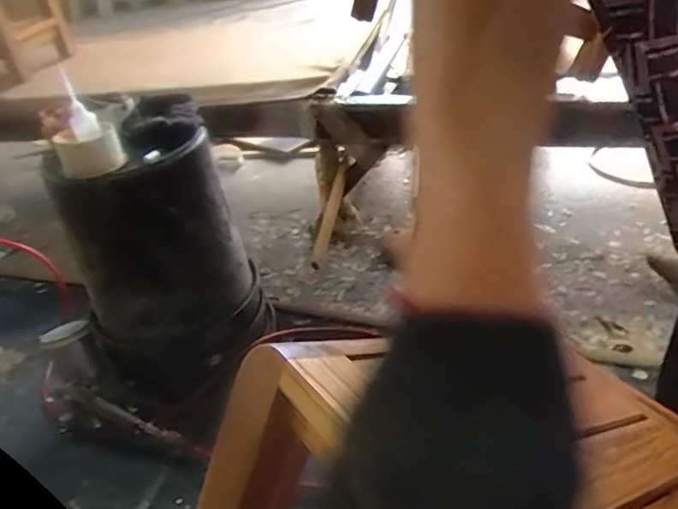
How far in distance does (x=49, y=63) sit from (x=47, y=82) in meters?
0.069

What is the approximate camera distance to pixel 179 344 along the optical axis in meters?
0.916

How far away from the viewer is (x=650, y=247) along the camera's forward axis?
1.230 m

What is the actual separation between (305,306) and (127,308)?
1.383ft

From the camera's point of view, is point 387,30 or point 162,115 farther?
point 387,30

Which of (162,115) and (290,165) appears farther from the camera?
(290,165)

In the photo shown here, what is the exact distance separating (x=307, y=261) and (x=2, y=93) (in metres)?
1.003

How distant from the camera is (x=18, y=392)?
1.040m

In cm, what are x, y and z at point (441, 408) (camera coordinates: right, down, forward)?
(4.2, 6.3, 23.2)

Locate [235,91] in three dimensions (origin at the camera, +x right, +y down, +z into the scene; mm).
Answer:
(-233, -368, 1273)

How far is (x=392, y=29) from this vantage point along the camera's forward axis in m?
1.524

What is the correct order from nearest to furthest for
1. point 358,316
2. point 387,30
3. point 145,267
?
point 145,267 < point 358,316 < point 387,30

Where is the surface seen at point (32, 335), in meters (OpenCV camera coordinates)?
(-0.617, 0.163, 1.137)

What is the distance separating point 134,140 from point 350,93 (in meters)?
0.550

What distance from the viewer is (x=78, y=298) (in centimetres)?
120.4

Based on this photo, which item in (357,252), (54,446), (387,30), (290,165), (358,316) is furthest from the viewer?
(290,165)

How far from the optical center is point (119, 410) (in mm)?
895

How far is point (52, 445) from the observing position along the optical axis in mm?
934

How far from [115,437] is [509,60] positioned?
903 mm

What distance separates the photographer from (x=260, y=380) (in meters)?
0.340

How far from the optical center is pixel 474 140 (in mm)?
238

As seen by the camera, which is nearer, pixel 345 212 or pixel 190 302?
pixel 190 302

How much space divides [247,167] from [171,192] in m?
0.955
